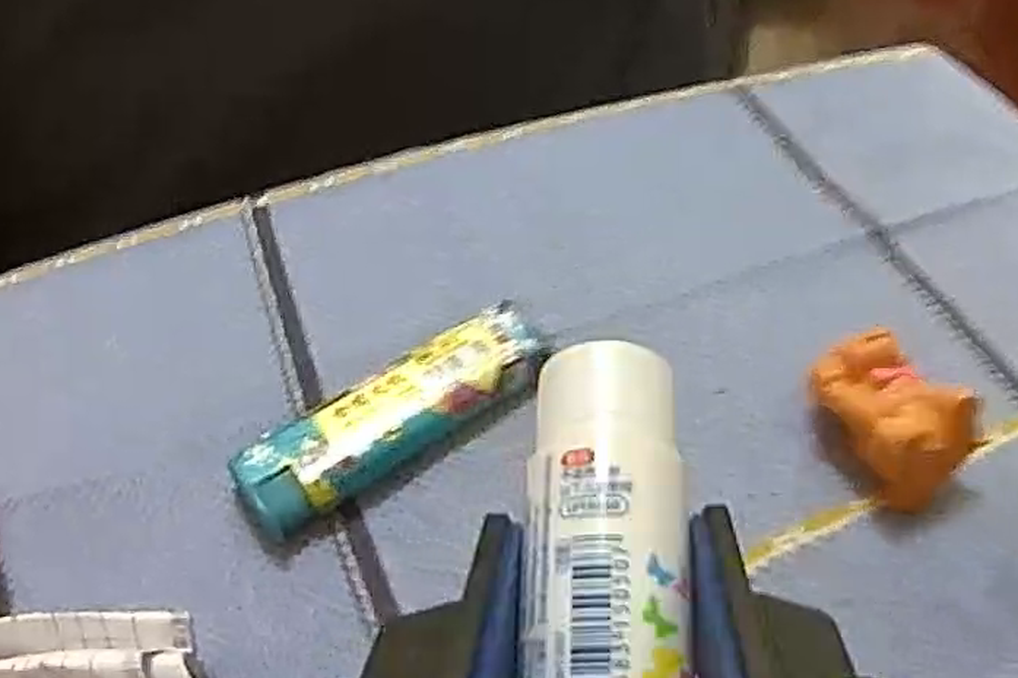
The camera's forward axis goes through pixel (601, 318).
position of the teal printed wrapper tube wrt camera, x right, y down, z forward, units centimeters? (-4.8, 2.6, 19.1)
